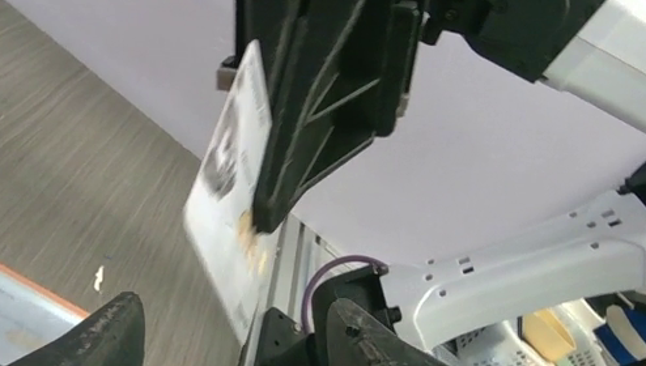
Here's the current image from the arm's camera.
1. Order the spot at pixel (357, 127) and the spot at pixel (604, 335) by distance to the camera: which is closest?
The spot at pixel (357, 127) is nearer.
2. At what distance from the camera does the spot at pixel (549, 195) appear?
76.0 cm.
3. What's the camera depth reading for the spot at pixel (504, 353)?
Its depth is about 81.9 cm.
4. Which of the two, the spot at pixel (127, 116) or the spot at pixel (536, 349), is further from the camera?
The spot at pixel (536, 349) is the more distant one.
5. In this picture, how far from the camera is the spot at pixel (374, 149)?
Its depth is about 74.0 cm.
